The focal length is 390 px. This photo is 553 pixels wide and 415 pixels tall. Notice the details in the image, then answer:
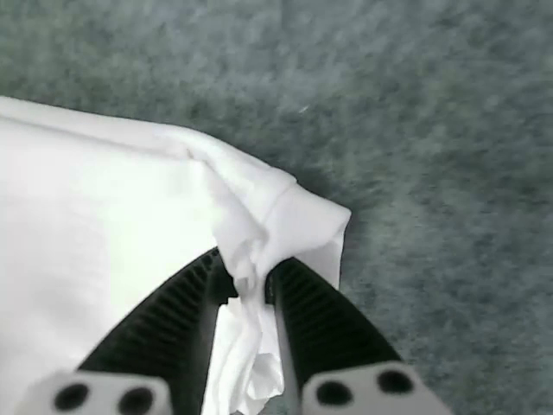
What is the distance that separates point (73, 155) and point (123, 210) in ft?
0.08

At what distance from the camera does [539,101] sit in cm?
12.0

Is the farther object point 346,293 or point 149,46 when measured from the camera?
point 346,293

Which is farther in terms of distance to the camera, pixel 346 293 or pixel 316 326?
pixel 346 293

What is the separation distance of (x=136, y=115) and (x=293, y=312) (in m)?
0.08

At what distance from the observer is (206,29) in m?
0.12

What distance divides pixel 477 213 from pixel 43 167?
0.15 meters

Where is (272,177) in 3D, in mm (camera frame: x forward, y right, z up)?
(132, 0, 8)

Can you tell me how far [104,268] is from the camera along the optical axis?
0.16m

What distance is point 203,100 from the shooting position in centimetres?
12.5

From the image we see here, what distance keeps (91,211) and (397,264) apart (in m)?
0.12

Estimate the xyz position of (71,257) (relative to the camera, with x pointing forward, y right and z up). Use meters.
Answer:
(0.154, -0.078, -0.022)

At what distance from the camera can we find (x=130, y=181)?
0.459 ft

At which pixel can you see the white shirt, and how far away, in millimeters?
[112, 199], 143 millimeters

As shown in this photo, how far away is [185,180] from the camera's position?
138 millimetres

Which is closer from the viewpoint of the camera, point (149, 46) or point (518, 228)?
point (149, 46)

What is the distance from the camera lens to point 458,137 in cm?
12.7

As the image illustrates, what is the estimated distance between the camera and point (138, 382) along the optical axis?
73mm
